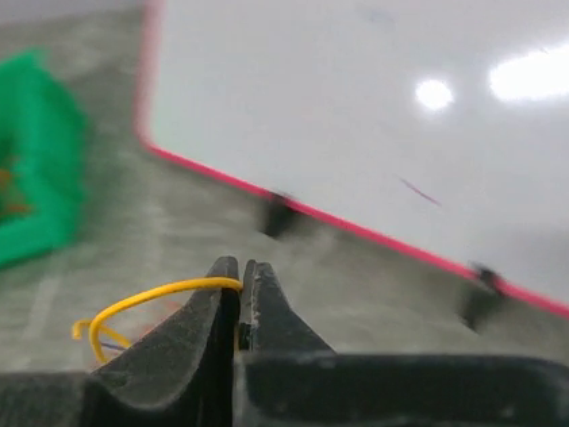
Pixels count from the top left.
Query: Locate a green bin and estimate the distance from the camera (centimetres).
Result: 3,238, 47 cm
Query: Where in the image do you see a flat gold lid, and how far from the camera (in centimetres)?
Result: No flat gold lid in view, so I can't say.
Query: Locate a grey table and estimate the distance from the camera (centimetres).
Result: 361,272, 41 cm
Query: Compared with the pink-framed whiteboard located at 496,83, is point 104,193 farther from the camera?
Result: yes
